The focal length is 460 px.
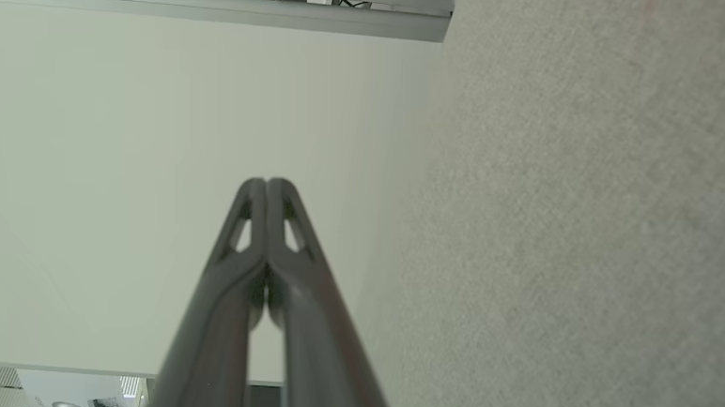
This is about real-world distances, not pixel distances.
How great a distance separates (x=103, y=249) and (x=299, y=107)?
529mm

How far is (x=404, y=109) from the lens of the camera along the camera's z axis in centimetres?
76.2

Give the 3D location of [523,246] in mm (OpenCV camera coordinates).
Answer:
(79, 21, 254)

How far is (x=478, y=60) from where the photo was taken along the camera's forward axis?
32.0 cm

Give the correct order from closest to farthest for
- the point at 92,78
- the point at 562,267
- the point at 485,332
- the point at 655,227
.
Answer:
the point at 655,227
the point at 562,267
the point at 485,332
the point at 92,78

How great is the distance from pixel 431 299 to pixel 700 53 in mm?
235

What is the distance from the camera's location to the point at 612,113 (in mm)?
201

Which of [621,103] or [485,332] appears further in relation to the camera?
[485,332]

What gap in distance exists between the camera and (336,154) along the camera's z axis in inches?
31.65

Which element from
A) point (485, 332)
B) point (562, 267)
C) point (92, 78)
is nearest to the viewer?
point (562, 267)

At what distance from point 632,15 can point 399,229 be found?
287 millimetres

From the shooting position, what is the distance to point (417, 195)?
1.358ft

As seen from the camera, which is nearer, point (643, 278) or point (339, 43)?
point (643, 278)

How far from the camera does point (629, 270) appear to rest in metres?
0.192

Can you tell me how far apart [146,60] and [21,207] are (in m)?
0.433

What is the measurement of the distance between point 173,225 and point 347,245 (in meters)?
0.353

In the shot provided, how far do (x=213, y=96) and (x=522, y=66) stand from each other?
54.9cm

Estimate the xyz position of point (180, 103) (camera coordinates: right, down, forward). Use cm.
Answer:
(-29.2, -16.2, 69.9)

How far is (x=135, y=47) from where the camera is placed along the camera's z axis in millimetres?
629

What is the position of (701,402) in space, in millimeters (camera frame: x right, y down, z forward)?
(104, 61, 165)

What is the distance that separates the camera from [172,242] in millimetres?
899

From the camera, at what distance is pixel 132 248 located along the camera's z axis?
89.7 centimetres

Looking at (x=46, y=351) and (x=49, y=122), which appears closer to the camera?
(x=49, y=122)
